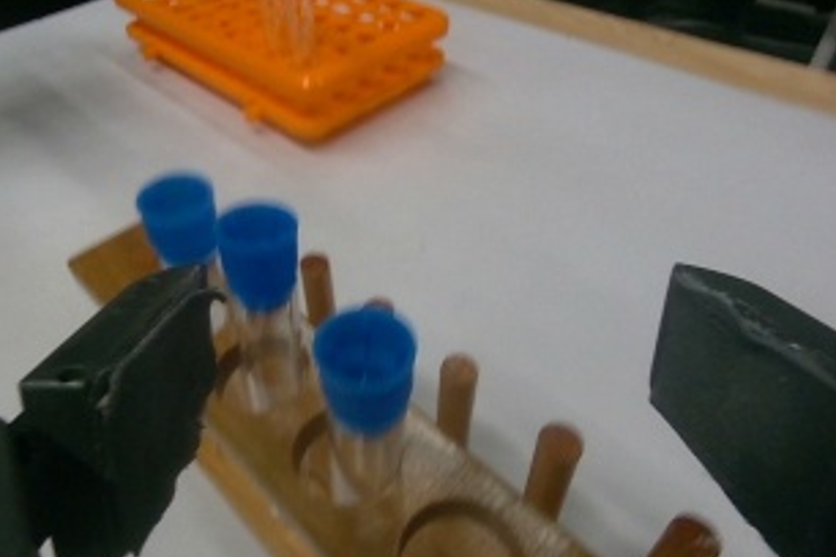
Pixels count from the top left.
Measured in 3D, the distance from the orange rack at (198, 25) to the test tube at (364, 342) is 0.359 m.
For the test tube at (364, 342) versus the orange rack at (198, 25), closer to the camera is the test tube.
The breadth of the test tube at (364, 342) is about 0.012 m.
